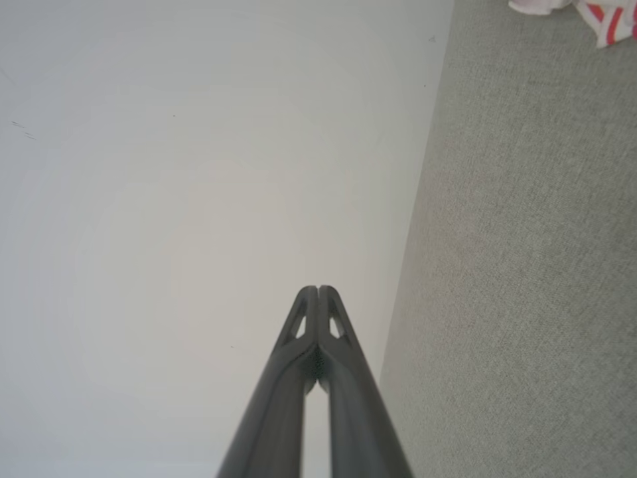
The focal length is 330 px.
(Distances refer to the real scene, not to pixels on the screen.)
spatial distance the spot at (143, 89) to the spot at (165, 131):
3 inches
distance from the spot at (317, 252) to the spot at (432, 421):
16 inches
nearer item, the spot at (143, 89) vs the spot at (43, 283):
the spot at (143, 89)
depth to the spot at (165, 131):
21 inches
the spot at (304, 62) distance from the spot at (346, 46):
3 inches
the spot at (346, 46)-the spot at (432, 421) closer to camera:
the spot at (432, 421)
